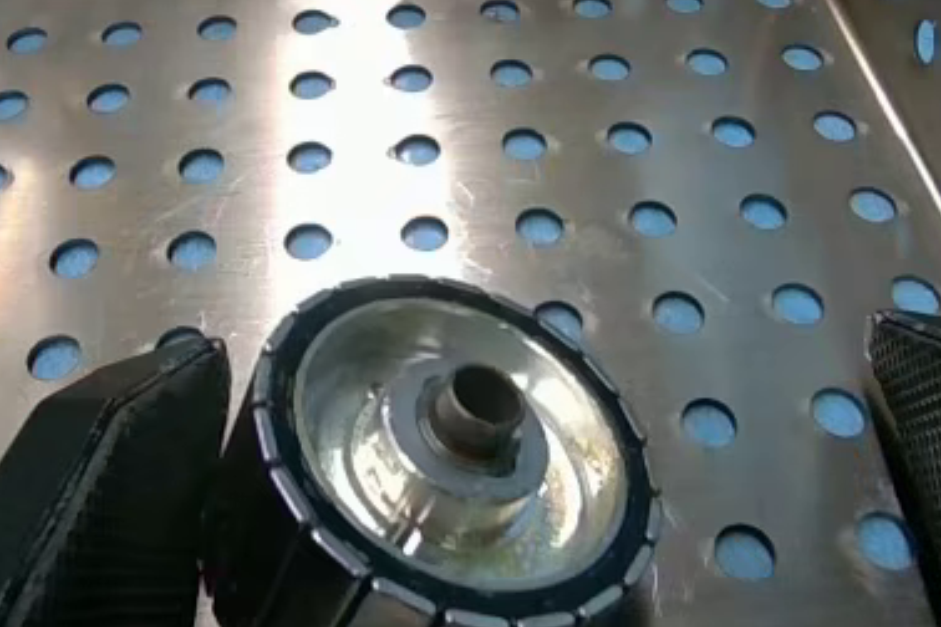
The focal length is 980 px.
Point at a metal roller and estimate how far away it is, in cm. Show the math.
Pixel: (431, 503)
Endpoints: (207, 519), (654, 536)
Apparent size = √((654 − 207)² + (536 − 519)²) = 447 px
True size ≈ 3.9 cm
Distance from the camera = focal length × true size / apparent size = 980 × 3.9 / 447 = 8.6 cm
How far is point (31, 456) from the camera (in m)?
0.071
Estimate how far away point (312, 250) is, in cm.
13.4
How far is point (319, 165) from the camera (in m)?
0.144
